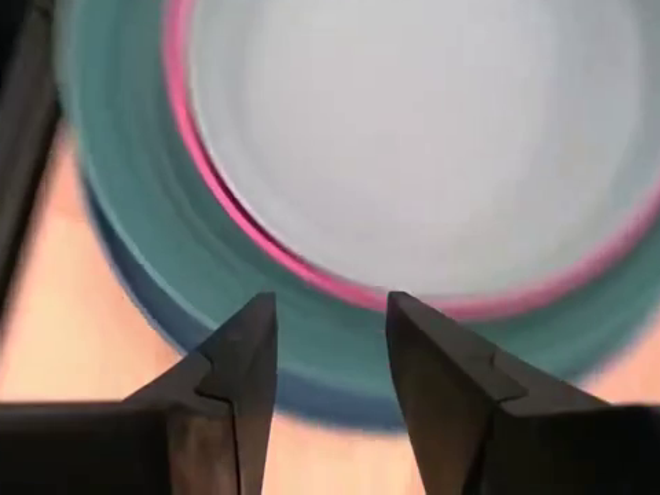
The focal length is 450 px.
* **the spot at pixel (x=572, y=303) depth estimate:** 18 centimeters.
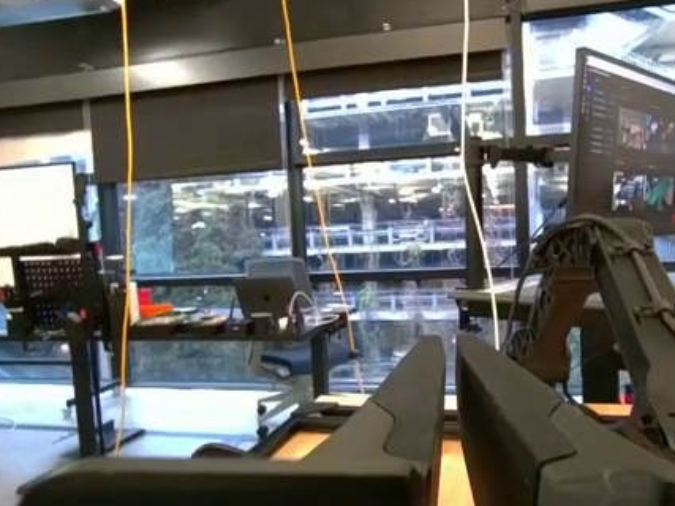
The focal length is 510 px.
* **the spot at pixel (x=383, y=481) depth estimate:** 3 centimeters.
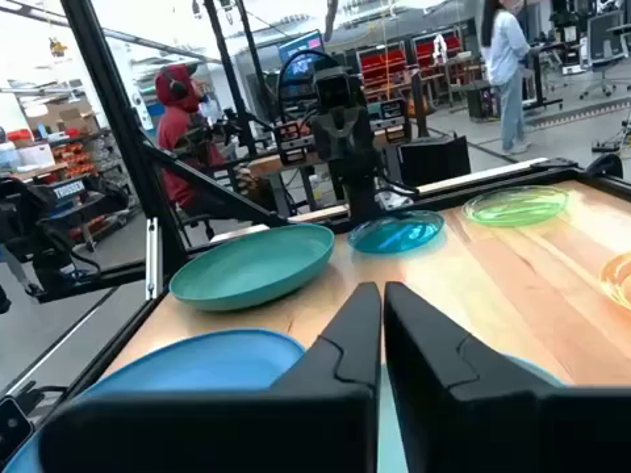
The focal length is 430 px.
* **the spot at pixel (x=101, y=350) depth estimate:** 57 centimeters.
